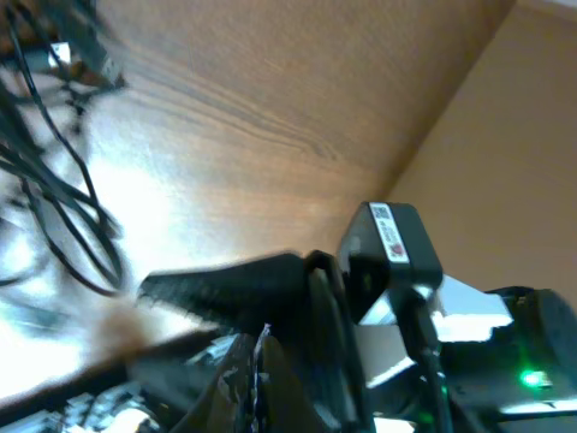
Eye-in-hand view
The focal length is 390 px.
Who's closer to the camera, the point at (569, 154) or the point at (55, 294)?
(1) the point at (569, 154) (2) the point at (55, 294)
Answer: (2) the point at (55, 294)
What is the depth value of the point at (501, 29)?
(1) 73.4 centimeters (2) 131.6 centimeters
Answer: (1) 73.4 centimeters
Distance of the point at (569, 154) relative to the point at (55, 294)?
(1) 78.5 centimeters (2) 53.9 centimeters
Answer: (1) 78.5 centimeters
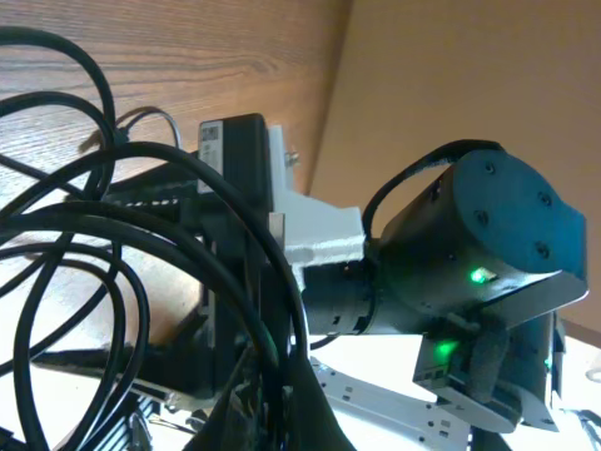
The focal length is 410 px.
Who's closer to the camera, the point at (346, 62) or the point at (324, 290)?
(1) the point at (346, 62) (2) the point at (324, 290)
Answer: (2) the point at (324, 290)
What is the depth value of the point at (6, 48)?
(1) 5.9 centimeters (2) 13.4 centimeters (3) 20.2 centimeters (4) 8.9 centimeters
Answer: (3) 20.2 centimeters
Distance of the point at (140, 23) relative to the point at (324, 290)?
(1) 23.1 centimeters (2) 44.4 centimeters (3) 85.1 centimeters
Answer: (1) 23.1 centimeters
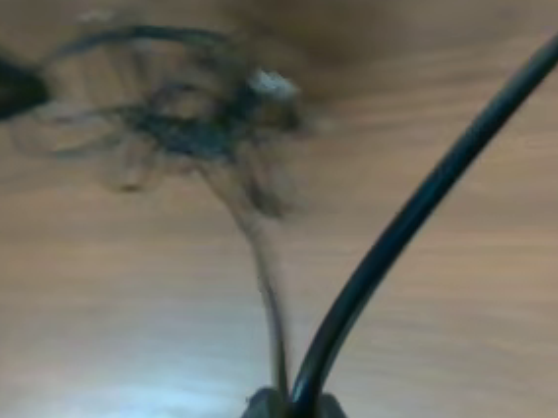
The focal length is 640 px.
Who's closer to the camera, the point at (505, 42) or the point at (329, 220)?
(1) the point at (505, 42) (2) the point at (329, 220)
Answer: (1) the point at (505, 42)
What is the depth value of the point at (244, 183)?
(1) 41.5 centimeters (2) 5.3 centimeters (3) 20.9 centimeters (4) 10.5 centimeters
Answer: (1) 41.5 centimeters
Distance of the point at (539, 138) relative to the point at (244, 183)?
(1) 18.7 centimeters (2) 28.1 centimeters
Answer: (1) 18.7 centimeters
